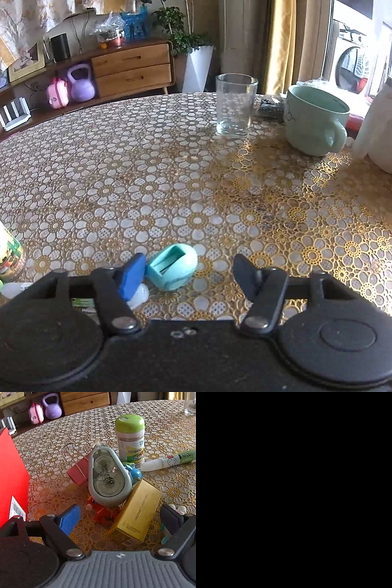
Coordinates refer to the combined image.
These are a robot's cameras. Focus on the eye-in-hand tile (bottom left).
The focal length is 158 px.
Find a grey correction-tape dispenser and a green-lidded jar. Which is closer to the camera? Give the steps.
Grey correction-tape dispenser: at (108, 474), depth ≈ 18.3 cm
Green-lidded jar: at (131, 438), depth ≈ 21.9 cm
Comparison: 18.3 < 21.9
Closer: grey correction-tape dispenser
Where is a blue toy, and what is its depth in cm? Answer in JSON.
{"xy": [134, 474], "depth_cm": 19.8}
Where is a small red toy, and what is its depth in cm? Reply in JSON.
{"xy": [104, 514], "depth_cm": 17.6}
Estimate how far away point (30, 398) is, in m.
1.199
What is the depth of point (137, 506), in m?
0.152
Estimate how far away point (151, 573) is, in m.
0.048
